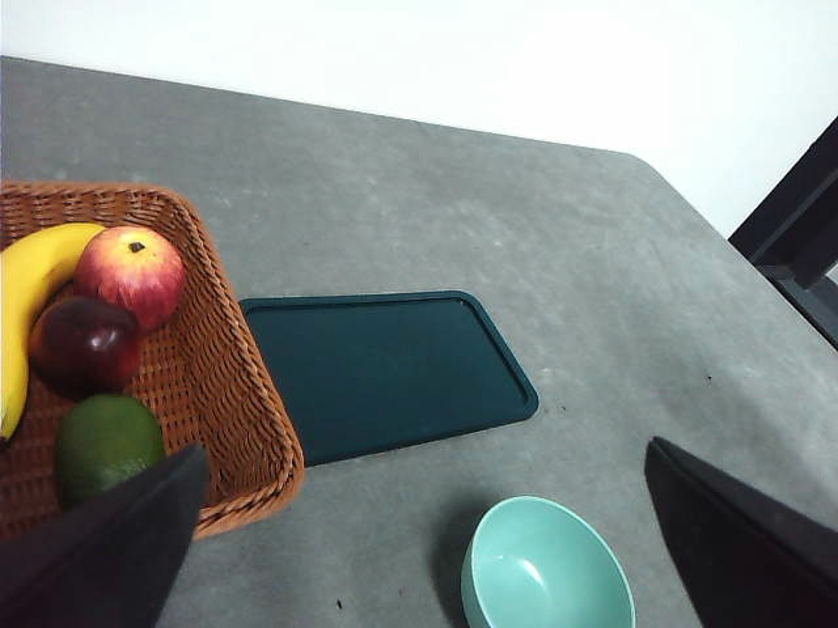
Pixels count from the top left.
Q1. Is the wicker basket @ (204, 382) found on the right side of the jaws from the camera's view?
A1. no

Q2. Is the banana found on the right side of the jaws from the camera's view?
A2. no

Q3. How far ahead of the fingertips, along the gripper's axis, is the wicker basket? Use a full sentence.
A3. The forward distance from the fingertips along the gripper's pointing direction to the wicker basket is 271 millimeters.

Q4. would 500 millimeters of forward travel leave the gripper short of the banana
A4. no

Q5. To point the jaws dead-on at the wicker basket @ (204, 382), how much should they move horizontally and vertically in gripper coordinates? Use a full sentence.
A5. In gripper coordinates, pointing the fingers straight at the wicker basket @ (204, 382) calls for a shift of 158 millimeters left and 121 millimeters down.

